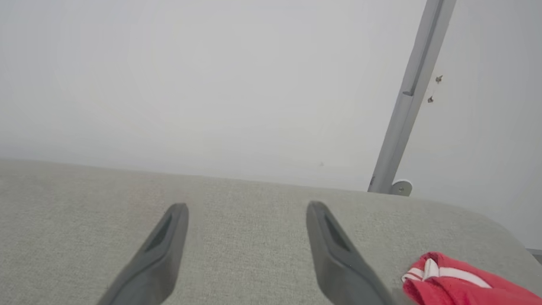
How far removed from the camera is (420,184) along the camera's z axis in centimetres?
65.0

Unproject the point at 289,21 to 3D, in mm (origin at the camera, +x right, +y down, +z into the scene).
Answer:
(29, -206, 469)

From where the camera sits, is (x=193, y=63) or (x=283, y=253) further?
(x=193, y=63)

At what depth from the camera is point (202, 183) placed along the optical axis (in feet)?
1.312

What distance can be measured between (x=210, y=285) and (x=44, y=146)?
0.530 meters

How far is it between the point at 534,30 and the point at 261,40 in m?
0.447

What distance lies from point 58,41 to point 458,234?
66.5 cm

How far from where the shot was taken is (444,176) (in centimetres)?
64.0

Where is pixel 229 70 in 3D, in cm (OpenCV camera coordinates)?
(-7.1, -14.2, 50.4)

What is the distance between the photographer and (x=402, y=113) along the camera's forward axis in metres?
0.562

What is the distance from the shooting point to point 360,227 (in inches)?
13.87

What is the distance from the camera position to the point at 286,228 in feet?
1.096

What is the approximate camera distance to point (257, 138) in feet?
1.858

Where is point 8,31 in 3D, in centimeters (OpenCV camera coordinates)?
(-44.9, -20.9, 44.8)

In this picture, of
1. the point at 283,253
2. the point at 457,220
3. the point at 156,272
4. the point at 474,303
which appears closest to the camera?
the point at 156,272

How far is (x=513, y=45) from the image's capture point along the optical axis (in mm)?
517

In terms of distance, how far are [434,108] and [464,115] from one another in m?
0.061

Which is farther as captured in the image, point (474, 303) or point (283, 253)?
point (283, 253)

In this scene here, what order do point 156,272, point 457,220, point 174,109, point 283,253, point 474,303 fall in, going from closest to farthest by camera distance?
point 156,272, point 474,303, point 283,253, point 457,220, point 174,109

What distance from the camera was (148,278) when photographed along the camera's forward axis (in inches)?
2.88

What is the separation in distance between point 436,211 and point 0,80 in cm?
76.3

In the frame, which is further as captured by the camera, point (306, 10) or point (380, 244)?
point (306, 10)

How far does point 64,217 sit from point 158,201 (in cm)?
10.8
